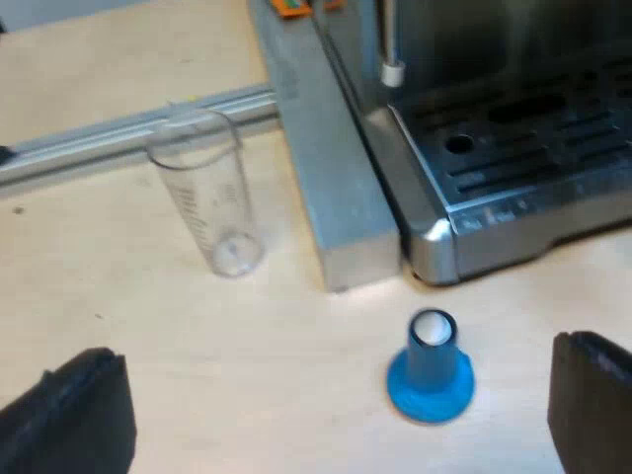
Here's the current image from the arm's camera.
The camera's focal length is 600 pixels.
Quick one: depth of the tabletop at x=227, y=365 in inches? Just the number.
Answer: 14.9
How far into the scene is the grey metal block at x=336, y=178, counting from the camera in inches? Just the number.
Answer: 15.8
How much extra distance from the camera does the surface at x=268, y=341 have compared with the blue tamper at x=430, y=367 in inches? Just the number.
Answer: 3.0
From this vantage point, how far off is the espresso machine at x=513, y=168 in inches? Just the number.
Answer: 14.9
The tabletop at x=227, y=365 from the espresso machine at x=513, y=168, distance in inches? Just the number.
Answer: 8.6
